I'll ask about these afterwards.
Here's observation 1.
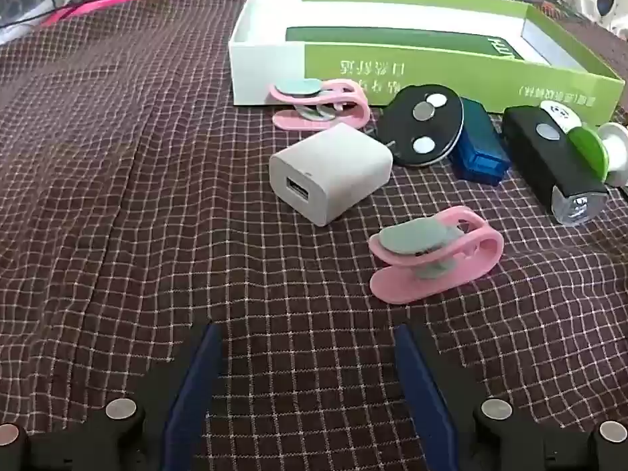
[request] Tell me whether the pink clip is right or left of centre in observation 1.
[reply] Right.
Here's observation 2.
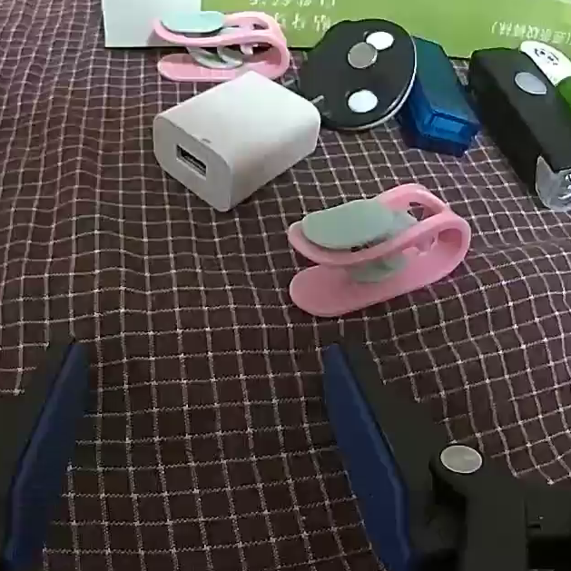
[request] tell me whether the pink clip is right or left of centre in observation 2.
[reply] Right.
